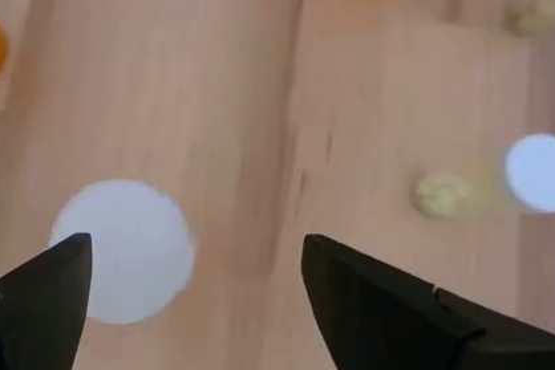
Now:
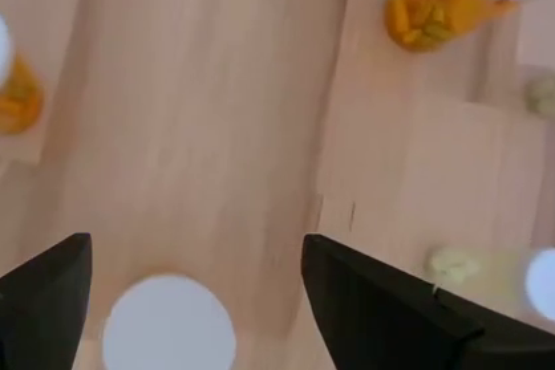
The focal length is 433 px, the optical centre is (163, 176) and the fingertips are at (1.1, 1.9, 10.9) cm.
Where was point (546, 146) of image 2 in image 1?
[530, 64]
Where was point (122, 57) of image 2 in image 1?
[86, 4]
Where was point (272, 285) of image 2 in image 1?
[250, 220]
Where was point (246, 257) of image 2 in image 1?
[220, 193]
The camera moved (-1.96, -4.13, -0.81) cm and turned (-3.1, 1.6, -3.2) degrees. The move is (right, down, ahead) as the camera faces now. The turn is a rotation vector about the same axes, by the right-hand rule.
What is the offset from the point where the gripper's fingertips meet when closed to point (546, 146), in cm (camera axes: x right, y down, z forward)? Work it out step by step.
In image 1: (530, 64)
Lens distortion: small
Corrected for the turn = (530, 64) rotated by (3.1, -1.6, 3.2) degrees = (521, 62)
Disparity in y = 62 - 146 = -84 px
Pixels from centre = 62 - 176 = -114 px
Depth = (focal length × move down - pixels from centre × move ahead) / disparity = (433 × (-4.13) - (-114) × (-0.81)) / (-84) = (-1788.29 - 92.34) / (-84) = -1880.63 / (-84) = 22.4 cm
Right of the camera ≈ 20.1 cm
Down from the camera ≈ -1.6 cm
Offset = (right, down, depth) - fingertips = (20.1, -1.6, 22.4) - (1.1, 1.9, 10.9) = (19.0, -3.5, 11.5) cm
Would the fingertips close on that exact spot? no
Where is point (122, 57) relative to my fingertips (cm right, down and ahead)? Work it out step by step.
In image 1: (86, 4)
Lens distortion: small
Corrected for the turn = (86, 4) rotated by (3.1, -1.6, 3.2) degrees = (82, -29)
Disparity in y = -29 - 57 = -86 px
Pixels from centre = -29 - 176 = -205 px
Depth = (focal length × move down - pixels from centre × move ahead) / disparity = (433 × (-4.13) - (-205) × (-0.81)) / (-86) = (-1788.29 - 166.05) / (-86) = -1954.34 / (-86) = 22.7 cm
Right of the camera = (x - centre x) × depth / focal length = (122 - 163) × 22.7 / 433 = -2.1 cm
Down from the camera = (y - centre y) × depth / focal length = (57 - 176) × 22.7 / 433 = -6.2 cm
Offset = (right, down, depth) - fingertips = (-2.1, -6.2, 22.7) - (1.1, 1.9, 10.9) = (-3.2, -8.1, 11.8) cm
Would the fingertips close on that exact spot? no
